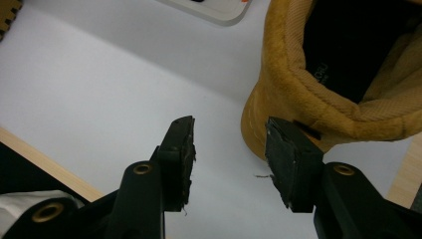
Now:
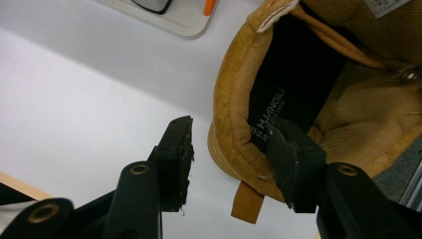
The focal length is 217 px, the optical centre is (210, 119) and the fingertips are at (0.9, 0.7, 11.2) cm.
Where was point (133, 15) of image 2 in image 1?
[173, 3]
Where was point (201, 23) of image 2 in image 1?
[238, 9]
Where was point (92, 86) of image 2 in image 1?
[128, 68]
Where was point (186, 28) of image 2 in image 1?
[223, 13]
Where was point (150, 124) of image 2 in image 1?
[181, 107]
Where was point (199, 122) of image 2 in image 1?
[230, 106]
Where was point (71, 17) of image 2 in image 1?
[117, 7]
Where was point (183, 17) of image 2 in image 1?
[221, 4]
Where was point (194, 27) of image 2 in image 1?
[231, 12]
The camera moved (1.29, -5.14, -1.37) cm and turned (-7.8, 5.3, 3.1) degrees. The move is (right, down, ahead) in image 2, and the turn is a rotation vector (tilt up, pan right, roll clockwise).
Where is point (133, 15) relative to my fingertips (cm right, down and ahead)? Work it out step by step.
Match in image 1: (173, 3)
Lens distortion: small
Corrected for the turn = (173, 3) rotated by (7.8, -5.3, -3.1) degrees = (140, -39)
Shift in y = -39 − 15 = -54 px
Pixels from centre = -39 − 119 = -158 px
Depth = (focal length × move down − pixels from centre × move ahead) / shift = (217 × (-5.14) − (-158) × (-1.37)) / (-54) = (-1115.38 − 216.46) / (-54) = -1331.84 / (-54) = 24.7 cm
Right of the camera = (x − centre x) × depth / focal length = (133 − 210) × 24.7 / 217 = -8.8 cm
Down from the camera = (y − centre y) × depth / focal length = (15 − 119) × 24.7 / 217 = -11.8 cm
From the fingertips = (right, down, depth) − fingertips = (-8.8, -11.8, 24.7) − (0.9, 0.7, 11.2) = (-9.7, -12.5, 13.5) cm
Would the fingertips close on that exact spot? no
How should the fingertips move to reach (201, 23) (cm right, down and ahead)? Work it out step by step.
Match in image 1: (238, 9)
Lens distortion: small
Corrected for the turn = (238, 9) rotated by (7.8, -5.3, -3.1) degrees = (212, -31)
Shift in y = -31 − 23 = -54 px
Pixels from centre = -31 − 119 = -150 px
Depth = (focal length × move down − pixels from centre × move ahead) / shift = (217 × (-5.14) − (-150) × (-1.37)) / (-54) = (-1115.38 − 205.5) / (-54) = -1320.88 / (-54) = 24.5 cm
Right of the camera = (x − centre x) × depth / focal length = (201 − 210) × 24.5 / 217 = -1.0 cm
Down from the camera = (y − centre y) × depth / focal length = (23 − 119) × 24.5 / 217 = -10.8 cm
From the fingertips = (right, down, depth) − fingertips = (-1.0, -10.8, 24.5) − (0.9, 0.7, 11.2) = (-1.9, -11.5, 13.3) cm
Would the fingertips close on that exact spot? no
